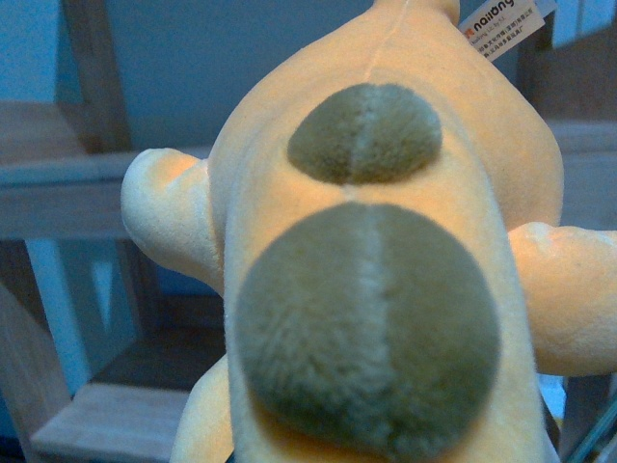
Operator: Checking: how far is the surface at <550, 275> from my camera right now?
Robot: That's 9.4 cm.
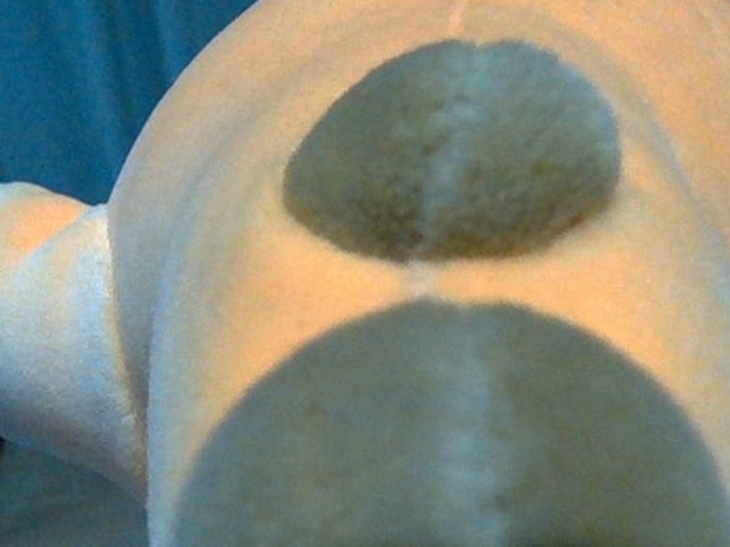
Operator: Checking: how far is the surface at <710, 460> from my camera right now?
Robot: That's 6.2 cm.
